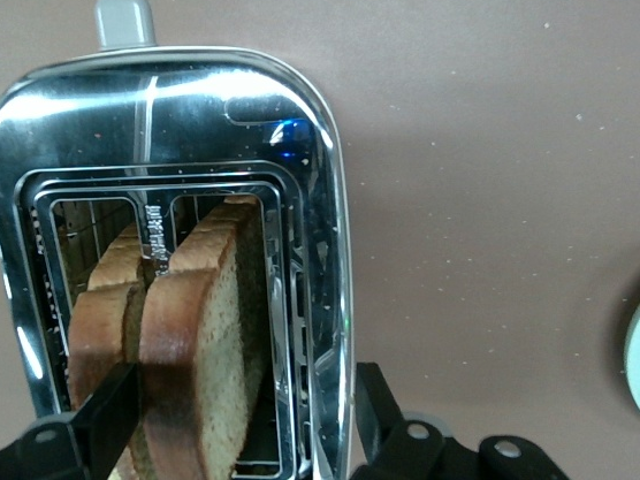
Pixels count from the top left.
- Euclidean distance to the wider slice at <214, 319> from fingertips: 0.024 meters
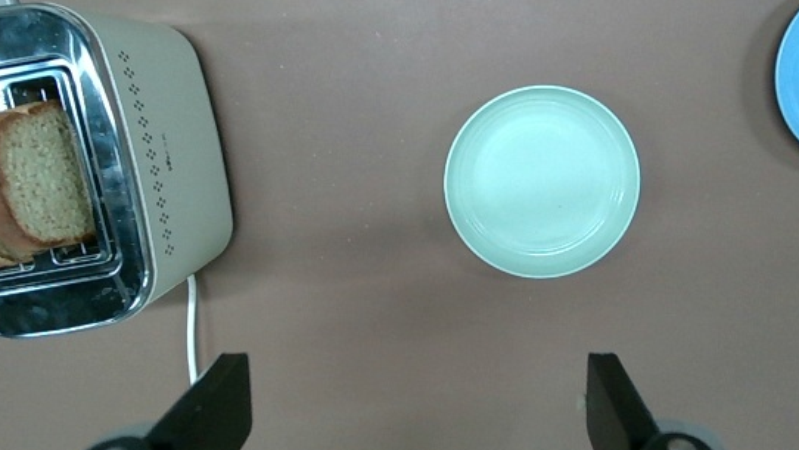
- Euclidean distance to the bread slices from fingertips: 0.380 meters
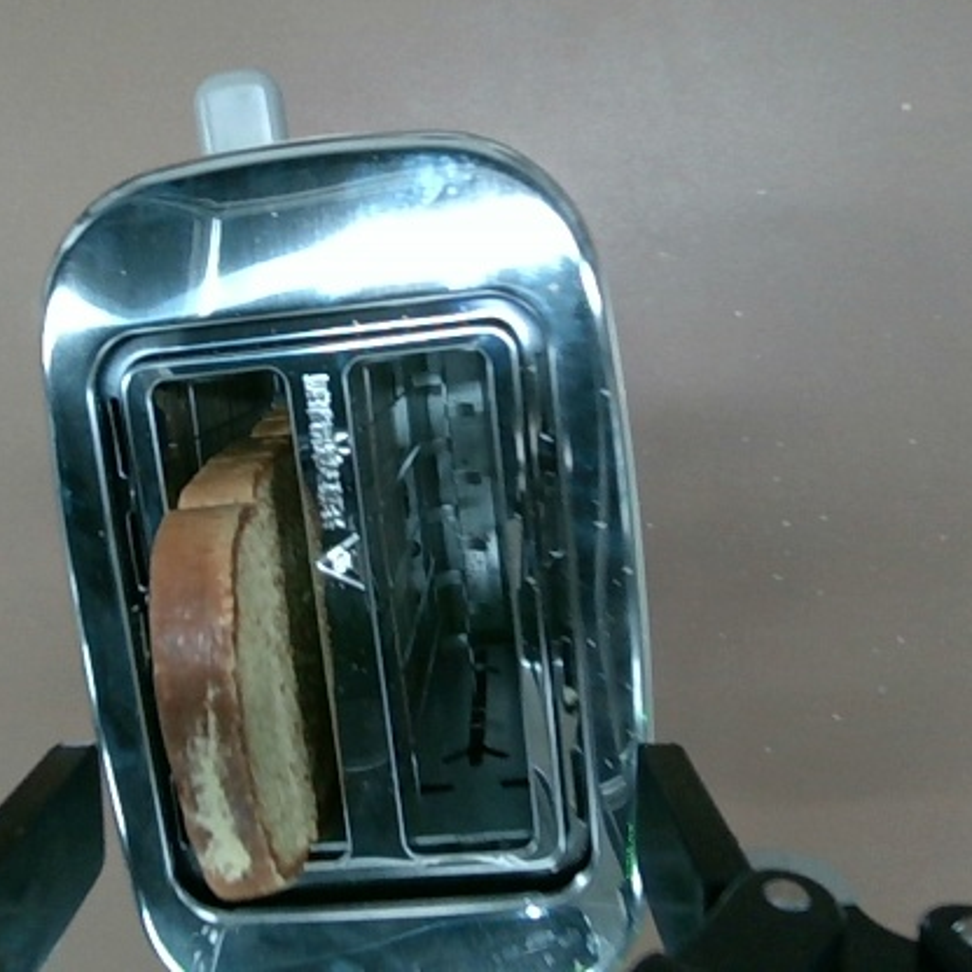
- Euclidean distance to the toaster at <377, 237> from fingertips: 0.123 meters
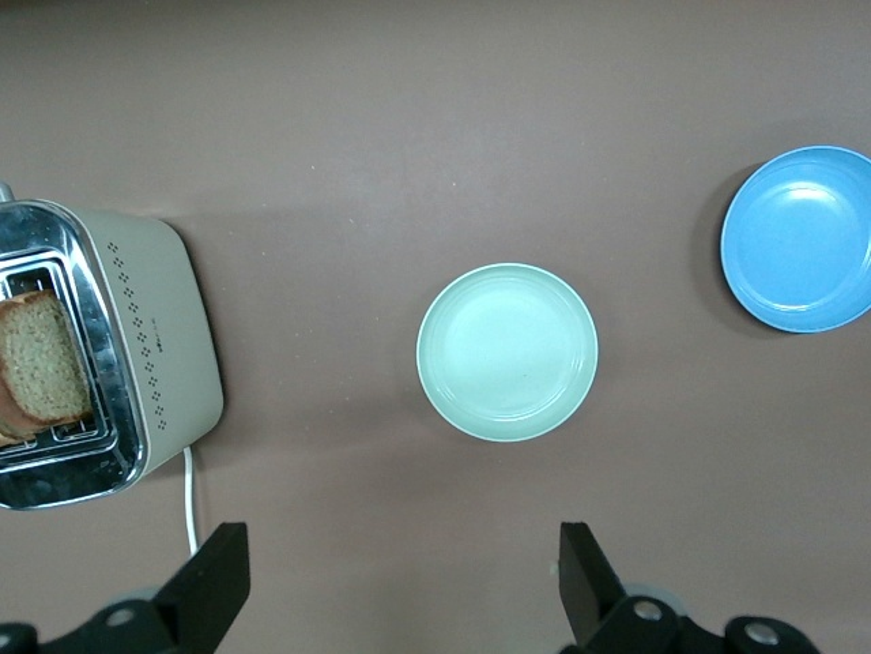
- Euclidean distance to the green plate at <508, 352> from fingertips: 0.446 meters
